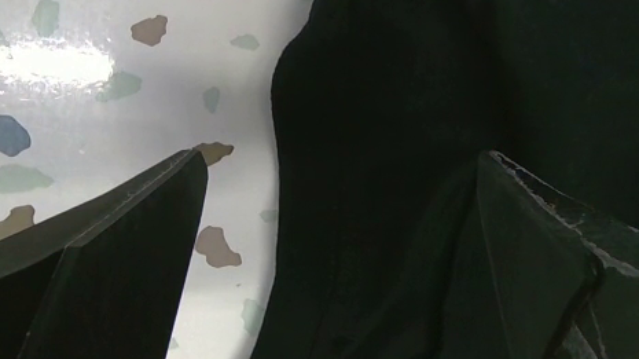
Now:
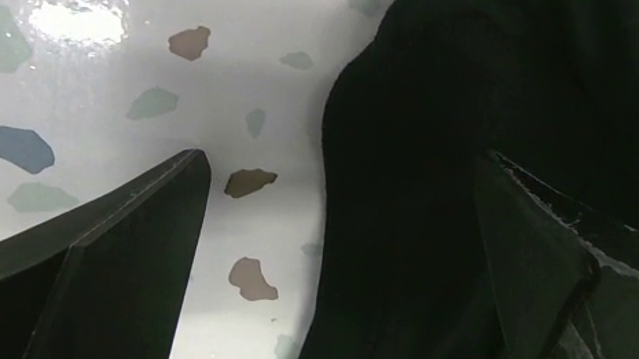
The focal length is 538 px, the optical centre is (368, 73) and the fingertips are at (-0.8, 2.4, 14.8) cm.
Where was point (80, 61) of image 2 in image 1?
[52, 50]
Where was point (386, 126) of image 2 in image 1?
[326, 96]
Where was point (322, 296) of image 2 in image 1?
[280, 260]
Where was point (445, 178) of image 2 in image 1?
[382, 141]
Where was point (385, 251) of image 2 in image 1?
[334, 211]
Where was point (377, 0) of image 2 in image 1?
out of view
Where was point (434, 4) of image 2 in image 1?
out of view
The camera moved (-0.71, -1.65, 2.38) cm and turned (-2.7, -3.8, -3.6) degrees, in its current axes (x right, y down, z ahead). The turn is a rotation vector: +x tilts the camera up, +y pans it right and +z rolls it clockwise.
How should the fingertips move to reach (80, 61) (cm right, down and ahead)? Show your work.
In image 1: (52, 50)
Lens distortion: small
With the camera's turn undone = (52, 50) rotated by (2.7, 3.8, 3.6) degrees = (100, 8)
Disparity in y = 8 − 61 = -53 px
Pixels from centre = 8 − 73 = -65 px
Depth = (focal length × move down − pixels from centre × move ahead) / disparity = (538 × (-1.65) − (-65) × 2.38) / (-53) = (-887.7 − (-154.7)) / (-53) = -733 / (-53) = 13.8 cm
Right of the camera = (x − centre x) × depth / focal length = (80 − 368) × 13.8 / 538 = -7.4 cm
Down from the camera = (y − centre y) × depth / focal length = (61 − 73) × 13.8 / 538 = -0.3 cm
Offset = (right, down, depth) − fingertips = (-7.4, -0.3, 13.8) − (-0.8, 2.4, 14.8) = (-6.6, -2.7, -1.0) cm
Between the fingers? no
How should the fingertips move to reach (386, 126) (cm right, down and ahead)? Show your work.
In image 1: (326, 96)
Lens distortion: small
With the camera's turn undone = (326, 96) rotated by (2.7, 3.8, 3.6) degrees = (361, 69)
Disparity in y = 69 − 126 = -57 px
Pixels from centre = 69 − 73 = -4 px
Depth = (focal length × move down − pixels from centre × move ahead) / disparity = (538 × (-1.65) − (-4) × 2.38) / (-57) = (-887.7 − (-9.52)) / (-57) = -878.18 / (-57) = 15.4 cm
Right of the camera = (x − centre x) × depth / focal length = (386 − 368) × 15.4 / 538 = 0.5 cm
Down from the camera = (y − centre y) × depth / focal length = (126 − 73) × 15.4 / 538 = 1.5 cm
Offset = (right, down, depth) − fingertips = (0.5, 1.5, 15.4) − (-0.8, 2.4, 14.8) = (1.3, -0.9, 0.6) cm
Between the fingers? maybe
